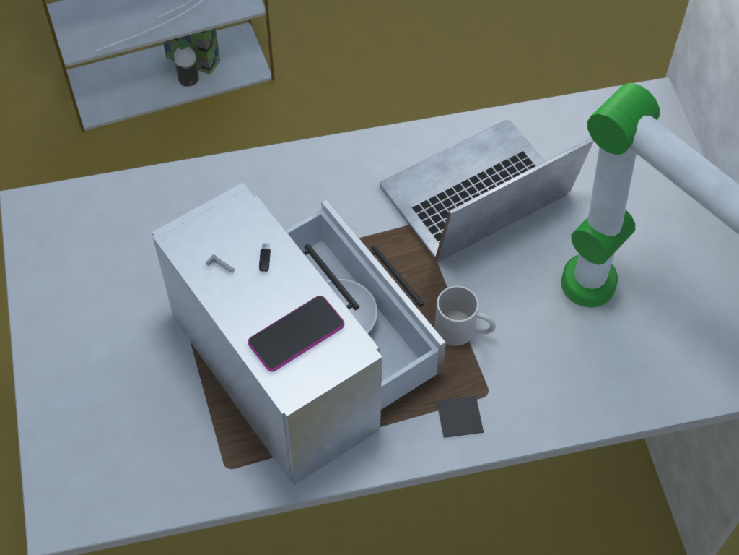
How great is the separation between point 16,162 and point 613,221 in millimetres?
2128

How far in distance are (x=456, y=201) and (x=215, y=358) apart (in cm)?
58.9

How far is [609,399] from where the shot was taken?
2.207 metres

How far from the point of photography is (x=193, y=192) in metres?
2.439

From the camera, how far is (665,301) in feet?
7.590

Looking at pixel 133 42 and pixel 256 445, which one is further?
pixel 133 42

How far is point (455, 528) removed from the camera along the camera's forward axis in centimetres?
306.9

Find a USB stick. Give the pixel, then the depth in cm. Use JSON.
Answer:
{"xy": [265, 257], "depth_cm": 203.1}

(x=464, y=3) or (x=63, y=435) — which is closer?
(x=63, y=435)

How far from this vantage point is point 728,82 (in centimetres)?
231.9

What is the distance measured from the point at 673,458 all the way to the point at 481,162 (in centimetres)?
99.5

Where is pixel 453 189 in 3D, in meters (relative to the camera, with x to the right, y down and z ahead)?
(0.164, -0.171, 2.430)

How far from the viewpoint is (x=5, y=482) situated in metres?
3.127

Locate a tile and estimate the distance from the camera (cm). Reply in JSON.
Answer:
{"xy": [460, 416], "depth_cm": 218.4}

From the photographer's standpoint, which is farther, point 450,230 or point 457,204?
point 457,204

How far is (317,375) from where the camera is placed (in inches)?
75.86

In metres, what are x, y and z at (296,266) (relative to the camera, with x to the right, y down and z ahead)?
(-0.118, -0.018, 2.032)

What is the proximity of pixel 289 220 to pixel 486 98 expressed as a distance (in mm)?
1536

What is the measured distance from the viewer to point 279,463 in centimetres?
212.1
